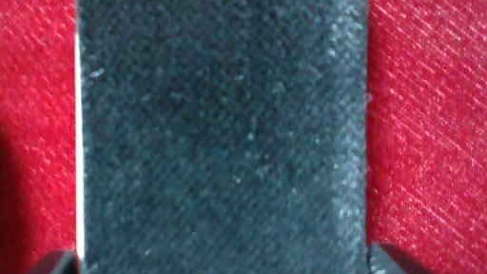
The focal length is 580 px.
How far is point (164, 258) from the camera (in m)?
0.100
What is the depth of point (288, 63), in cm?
10.1
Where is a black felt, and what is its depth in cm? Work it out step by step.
Location: (224, 21)
Edge pixels: (83, 141), (364, 140)
Apparent span = sqrt((364 - 83)**2 + (141 - 140)**2) = 281 px
Real span ~ 4.9 cm
Distance = focal length * real span / apparent span = 580 * 4.9 / 281 = 10.1 cm
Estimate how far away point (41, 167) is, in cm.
15.4
